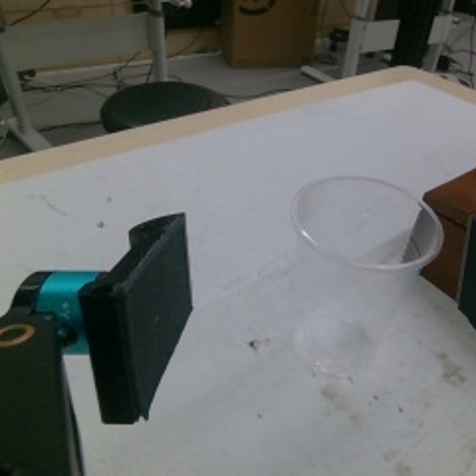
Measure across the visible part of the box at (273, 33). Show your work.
Real size ≈ 54.9 cm
Edge pixels: (221, 33), (314, 33)
Size in pixels = 314 − 221 = 93 px
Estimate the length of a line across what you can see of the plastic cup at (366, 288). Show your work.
Real size ≈ 10.3 cm
Edge pixels: (366, 179), (366, 365)
Size in pixels = 365 − 179 = 186 px
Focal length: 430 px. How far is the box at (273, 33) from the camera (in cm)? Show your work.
Depth = focal length × real size ÷ size in pixels = 430 × 54.9 ÷ 93 = 253.8 cm
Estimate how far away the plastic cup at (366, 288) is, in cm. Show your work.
Depth = focal length × real size ÷ size in pixels = 430 × 10.3 ÷ 186 = 23.8 cm
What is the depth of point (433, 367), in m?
0.251
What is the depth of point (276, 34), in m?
2.484
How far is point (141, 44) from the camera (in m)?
1.799
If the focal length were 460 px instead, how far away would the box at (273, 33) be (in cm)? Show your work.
Depth = focal length × real size ÷ size in pixels = 460 × 54.9 ÷ 93 = 271.5 cm
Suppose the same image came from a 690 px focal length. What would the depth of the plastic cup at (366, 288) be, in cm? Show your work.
Depth = focal length × real size ÷ size in pixels = 690 × 10.3 ÷ 186 = 38.2 cm
